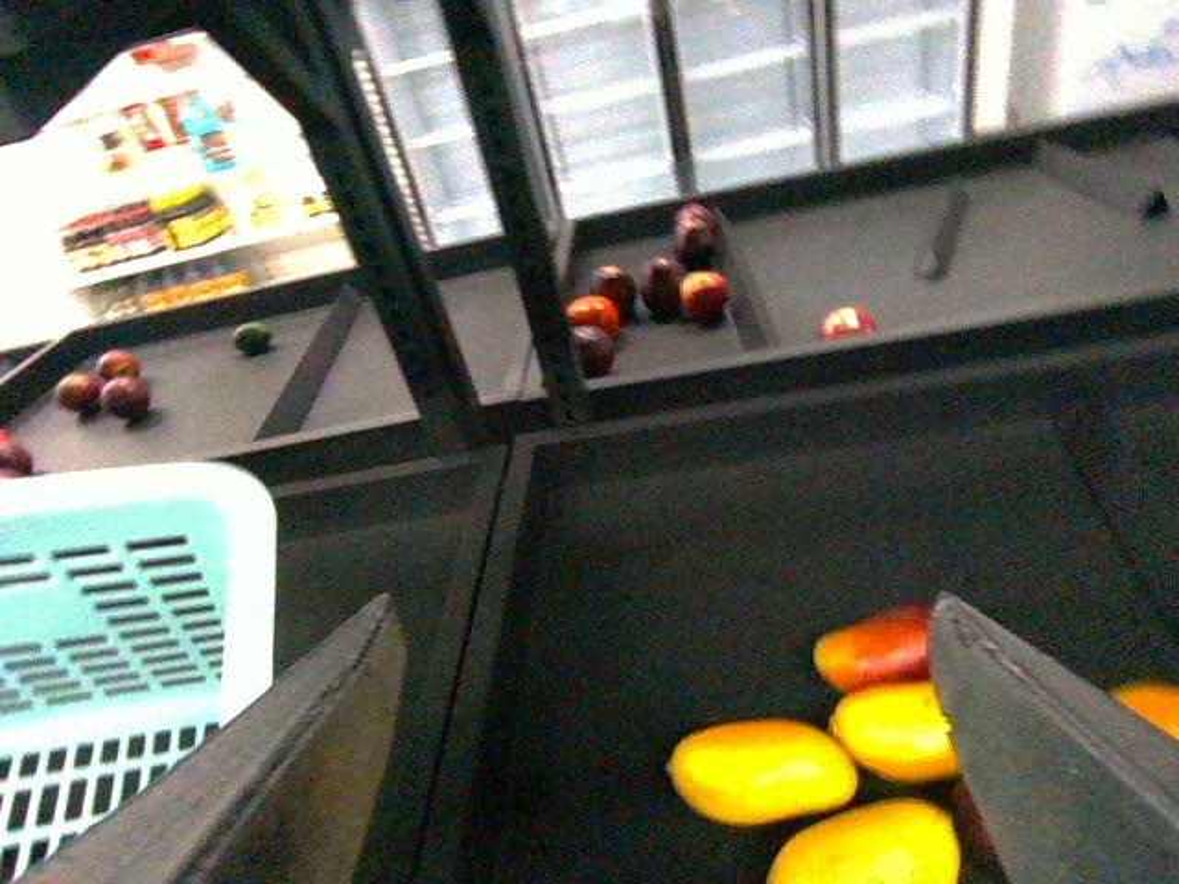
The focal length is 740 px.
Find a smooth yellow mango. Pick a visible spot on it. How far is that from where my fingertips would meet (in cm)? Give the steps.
Where the fingertips would meet: at (647, 615), depth ≈ 10.0 cm
Smooth yellow mango: at (759, 772), depth ≈ 48.0 cm
Ahead = object depth − fingertip depth = 48.0 − 10.0 = 38.0 cm
Right of the fingertips ≈ 10.4 cm
Down from the fingertips ≈ 18.9 cm
Straight-line distance = √(ahead² + right² + down²) = √(38.0² + 10.4² + 18.9²) = 43.7 cm
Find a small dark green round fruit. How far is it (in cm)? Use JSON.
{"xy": [251, 339], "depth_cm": 146.3}
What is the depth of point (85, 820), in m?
0.398
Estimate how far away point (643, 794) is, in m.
0.523
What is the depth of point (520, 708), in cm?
61.2
